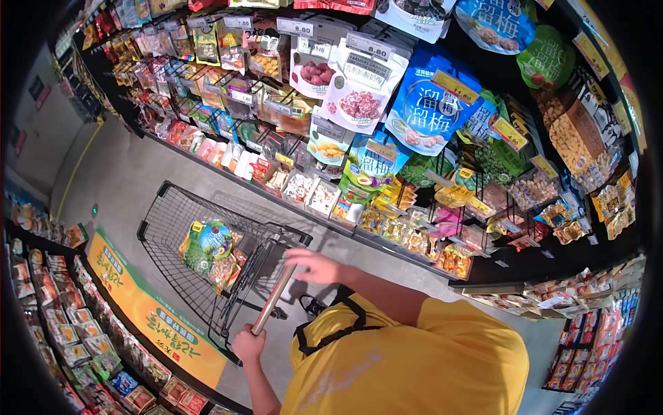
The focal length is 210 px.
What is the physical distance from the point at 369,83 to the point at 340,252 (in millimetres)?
1200

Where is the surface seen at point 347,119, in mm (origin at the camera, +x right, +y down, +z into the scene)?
(48, -214, 514)

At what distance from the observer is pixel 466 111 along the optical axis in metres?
0.400

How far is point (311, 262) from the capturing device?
48.4cm

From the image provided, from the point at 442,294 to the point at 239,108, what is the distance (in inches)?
71.88

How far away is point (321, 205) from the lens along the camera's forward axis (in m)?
1.341

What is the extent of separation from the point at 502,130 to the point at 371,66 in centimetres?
32.3

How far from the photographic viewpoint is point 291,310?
1.271 metres

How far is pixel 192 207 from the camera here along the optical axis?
3.323ft

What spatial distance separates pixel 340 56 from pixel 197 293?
0.958m

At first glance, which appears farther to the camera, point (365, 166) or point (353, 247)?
point (353, 247)

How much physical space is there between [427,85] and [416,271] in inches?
54.81

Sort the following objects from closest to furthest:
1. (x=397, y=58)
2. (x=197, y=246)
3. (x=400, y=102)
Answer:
(x=397, y=58), (x=400, y=102), (x=197, y=246)

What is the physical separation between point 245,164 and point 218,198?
1.268 feet

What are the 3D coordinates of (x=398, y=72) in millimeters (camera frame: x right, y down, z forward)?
(156, -290, 391)

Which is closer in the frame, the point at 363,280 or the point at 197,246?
the point at 363,280

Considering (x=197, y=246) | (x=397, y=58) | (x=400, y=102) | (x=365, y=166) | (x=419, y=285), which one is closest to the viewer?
(x=397, y=58)

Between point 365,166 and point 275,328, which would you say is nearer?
point 365,166

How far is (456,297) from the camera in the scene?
138.5cm

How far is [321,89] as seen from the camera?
54.7 cm

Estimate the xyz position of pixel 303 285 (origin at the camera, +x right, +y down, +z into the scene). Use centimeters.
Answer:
(-16.7, 54.7, 134.0)

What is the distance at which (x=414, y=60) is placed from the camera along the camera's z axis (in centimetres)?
39.6

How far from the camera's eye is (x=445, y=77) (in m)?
0.307
